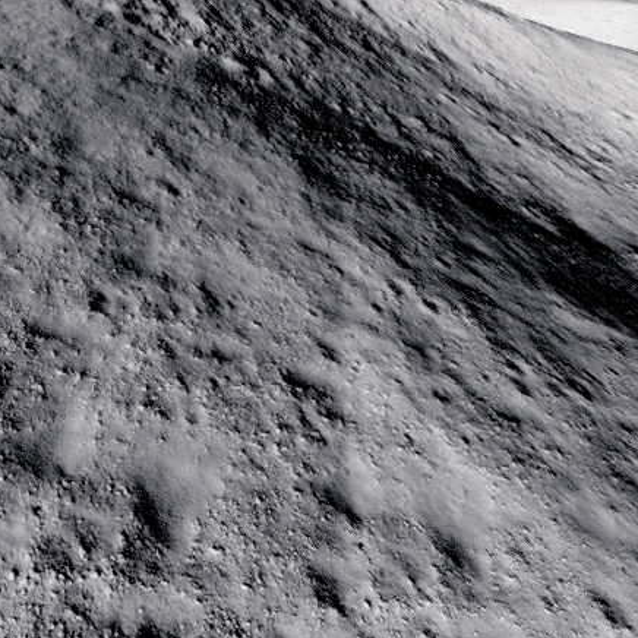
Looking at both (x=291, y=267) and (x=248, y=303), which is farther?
(x=291, y=267)

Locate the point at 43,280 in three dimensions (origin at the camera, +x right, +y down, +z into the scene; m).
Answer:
(-4.70, -0.66, 8.32)

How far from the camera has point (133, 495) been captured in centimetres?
624

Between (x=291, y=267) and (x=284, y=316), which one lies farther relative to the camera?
(x=291, y=267)

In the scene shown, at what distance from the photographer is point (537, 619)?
6.13 metres

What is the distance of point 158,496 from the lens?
248 inches

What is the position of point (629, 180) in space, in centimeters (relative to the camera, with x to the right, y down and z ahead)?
(1728, -768, 2512)

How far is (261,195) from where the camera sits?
12306 mm

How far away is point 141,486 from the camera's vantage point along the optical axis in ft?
20.8

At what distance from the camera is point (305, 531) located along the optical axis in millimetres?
6422

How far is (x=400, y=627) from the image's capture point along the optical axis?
5.81m

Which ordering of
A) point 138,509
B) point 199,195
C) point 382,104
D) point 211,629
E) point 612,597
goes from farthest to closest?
point 382,104 → point 199,195 → point 612,597 → point 138,509 → point 211,629

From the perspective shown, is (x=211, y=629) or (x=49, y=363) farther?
(x=49, y=363)

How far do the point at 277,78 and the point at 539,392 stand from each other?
15532mm

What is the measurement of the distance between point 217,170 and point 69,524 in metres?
9.22

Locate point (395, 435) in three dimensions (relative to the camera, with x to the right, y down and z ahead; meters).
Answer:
(1.33, 1.98, 7.91)

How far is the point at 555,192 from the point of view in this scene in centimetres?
2067

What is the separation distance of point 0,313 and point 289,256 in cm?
550

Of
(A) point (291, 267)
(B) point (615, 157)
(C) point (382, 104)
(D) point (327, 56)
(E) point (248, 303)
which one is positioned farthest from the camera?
(B) point (615, 157)

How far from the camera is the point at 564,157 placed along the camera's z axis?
25189 millimetres

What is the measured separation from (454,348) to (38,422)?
7.56 meters

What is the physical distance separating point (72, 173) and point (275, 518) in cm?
857

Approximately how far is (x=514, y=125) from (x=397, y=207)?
17.5m
